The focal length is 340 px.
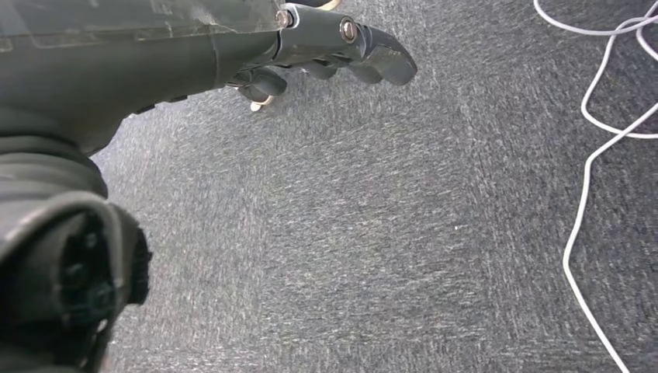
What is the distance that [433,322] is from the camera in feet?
1.842

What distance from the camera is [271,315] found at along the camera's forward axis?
0.736 meters

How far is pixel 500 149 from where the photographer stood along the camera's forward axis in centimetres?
61.0

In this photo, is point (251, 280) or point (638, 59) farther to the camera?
point (251, 280)

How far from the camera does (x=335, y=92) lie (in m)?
0.873

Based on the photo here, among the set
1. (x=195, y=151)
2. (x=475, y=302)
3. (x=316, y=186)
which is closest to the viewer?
(x=475, y=302)

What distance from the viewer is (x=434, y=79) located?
0.737 m

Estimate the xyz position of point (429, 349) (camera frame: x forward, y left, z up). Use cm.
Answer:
(55.0, -16.5, -26.3)

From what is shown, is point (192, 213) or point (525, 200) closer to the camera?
point (525, 200)

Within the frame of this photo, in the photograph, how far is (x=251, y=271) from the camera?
0.805 meters

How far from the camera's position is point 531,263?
519 mm

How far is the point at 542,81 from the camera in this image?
2.028 feet

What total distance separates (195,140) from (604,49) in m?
1.078

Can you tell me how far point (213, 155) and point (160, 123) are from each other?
40.4 cm

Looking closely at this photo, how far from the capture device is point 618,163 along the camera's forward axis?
51.2cm

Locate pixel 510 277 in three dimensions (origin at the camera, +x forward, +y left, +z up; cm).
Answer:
(52.5, -28.6, -13.9)

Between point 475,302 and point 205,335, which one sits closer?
point 475,302

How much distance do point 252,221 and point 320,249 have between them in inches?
8.90

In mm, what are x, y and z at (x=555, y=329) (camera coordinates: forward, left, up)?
(472, -322, -199)

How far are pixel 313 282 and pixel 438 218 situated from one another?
0.953ft

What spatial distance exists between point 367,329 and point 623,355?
364 millimetres

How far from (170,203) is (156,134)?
1.155 feet

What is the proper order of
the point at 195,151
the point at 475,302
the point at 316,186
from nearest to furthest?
the point at 475,302
the point at 316,186
the point at 195,151
